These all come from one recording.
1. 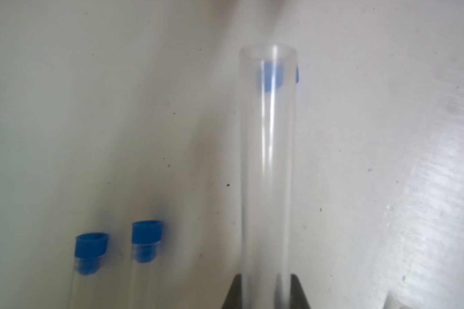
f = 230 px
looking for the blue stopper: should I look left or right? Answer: left
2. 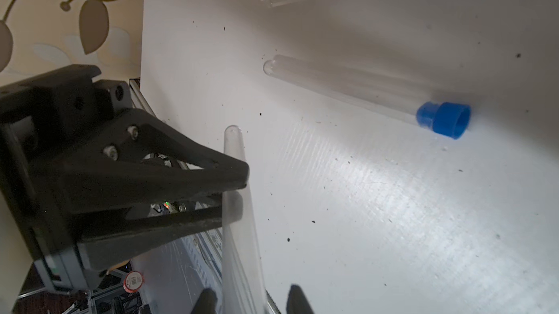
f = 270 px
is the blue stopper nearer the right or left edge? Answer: right
